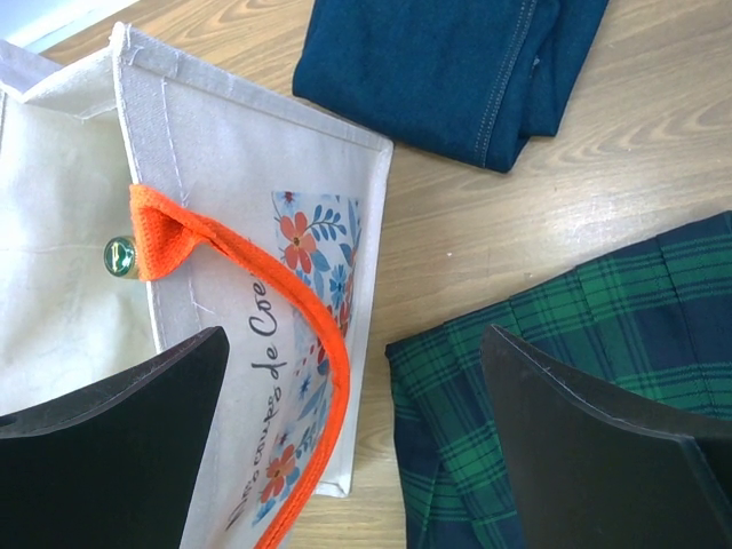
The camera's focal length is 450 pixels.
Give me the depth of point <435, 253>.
39.9 cm
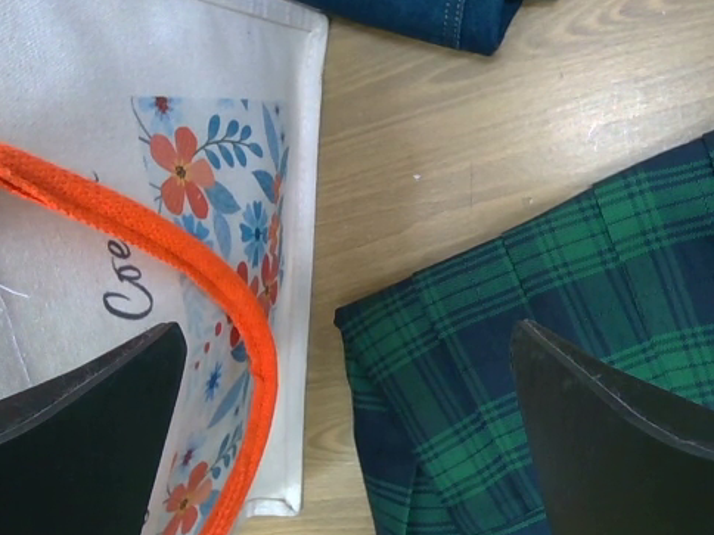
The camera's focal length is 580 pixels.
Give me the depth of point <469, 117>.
34.1 cm
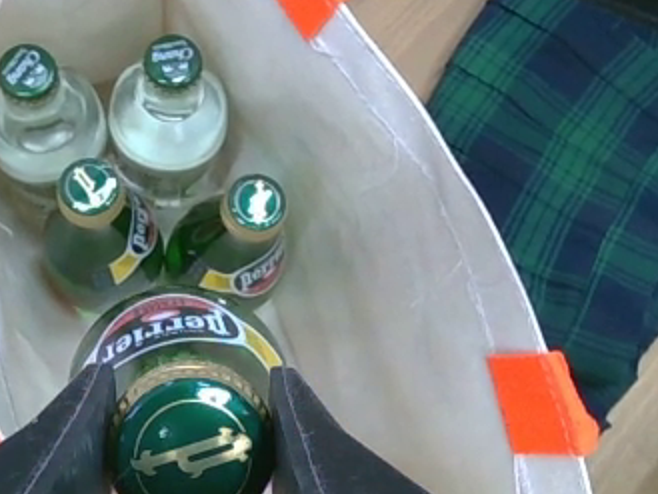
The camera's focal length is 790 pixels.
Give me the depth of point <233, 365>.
15.5 cm
